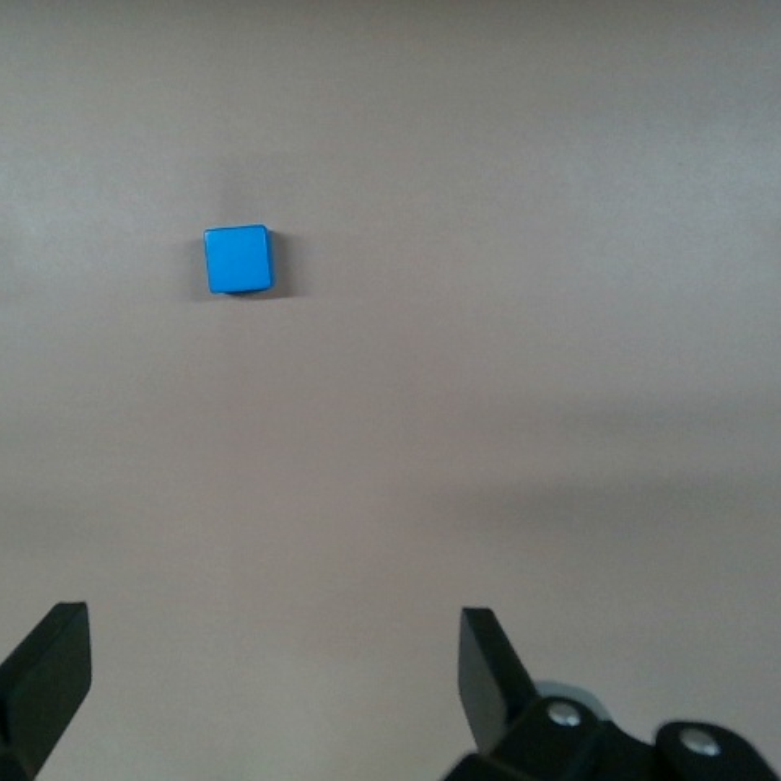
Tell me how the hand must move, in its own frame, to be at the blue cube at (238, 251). Left: 2.1 in, up: 5.2 in and forward: 13.6 in
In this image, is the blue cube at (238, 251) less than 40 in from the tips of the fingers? Yes
